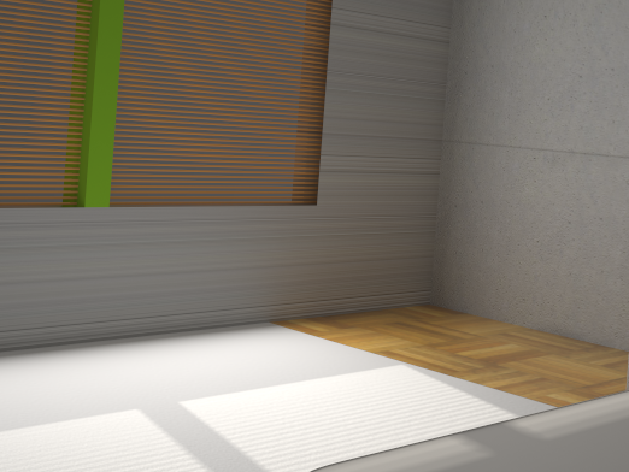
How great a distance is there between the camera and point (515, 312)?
658 centimetres

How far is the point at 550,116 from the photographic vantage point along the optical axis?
20.8 ft

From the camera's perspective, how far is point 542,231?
6408 millimetres

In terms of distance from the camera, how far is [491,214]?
6.70m

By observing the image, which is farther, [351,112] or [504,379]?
[351,112]

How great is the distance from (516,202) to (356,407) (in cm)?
247

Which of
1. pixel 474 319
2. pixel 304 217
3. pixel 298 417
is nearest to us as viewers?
pixel 298 417

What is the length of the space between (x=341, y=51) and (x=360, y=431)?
2.77 m

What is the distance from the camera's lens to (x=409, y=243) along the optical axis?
688 centimetres

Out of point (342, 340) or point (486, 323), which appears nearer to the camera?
point (342, 340)

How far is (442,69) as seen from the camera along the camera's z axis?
689 cm

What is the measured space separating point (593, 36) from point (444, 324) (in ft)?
6.33

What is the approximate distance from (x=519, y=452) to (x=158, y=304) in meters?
3.55

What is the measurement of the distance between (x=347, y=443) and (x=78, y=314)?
185 cm

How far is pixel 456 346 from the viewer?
19.2 feet

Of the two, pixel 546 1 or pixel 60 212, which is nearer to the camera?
pixel 60 212

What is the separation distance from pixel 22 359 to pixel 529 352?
103 inches

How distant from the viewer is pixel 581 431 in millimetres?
2494

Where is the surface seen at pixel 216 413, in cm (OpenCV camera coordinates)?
(-38, 69, 431)

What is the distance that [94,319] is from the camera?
17.7 ft

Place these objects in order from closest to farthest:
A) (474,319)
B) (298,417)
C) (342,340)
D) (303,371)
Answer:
(298,417) < (303,371) < (342,340) < (474,319)

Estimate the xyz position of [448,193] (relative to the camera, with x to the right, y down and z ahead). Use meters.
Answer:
(0.88, -0.28, 6.95)

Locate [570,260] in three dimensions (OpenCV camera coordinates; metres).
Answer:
(1.51, 0.15, 6.27)
